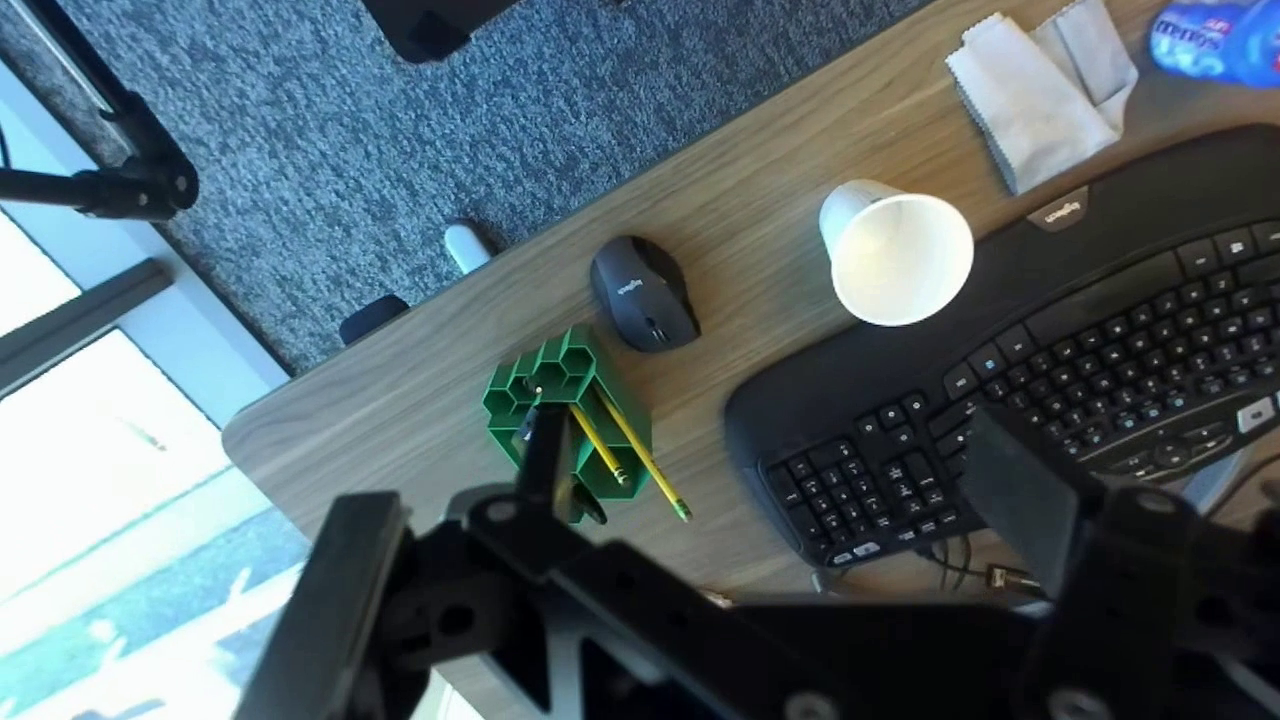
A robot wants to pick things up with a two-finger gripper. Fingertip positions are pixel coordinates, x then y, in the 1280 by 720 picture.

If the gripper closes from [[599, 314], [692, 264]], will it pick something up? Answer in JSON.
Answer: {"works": true}

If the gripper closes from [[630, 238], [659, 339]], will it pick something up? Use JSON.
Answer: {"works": false, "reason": "slips"}

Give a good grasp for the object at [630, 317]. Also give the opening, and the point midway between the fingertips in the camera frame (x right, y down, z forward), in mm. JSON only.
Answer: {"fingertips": [[602, 318], [694, 268]], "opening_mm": 85, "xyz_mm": [8, -52, 582]}

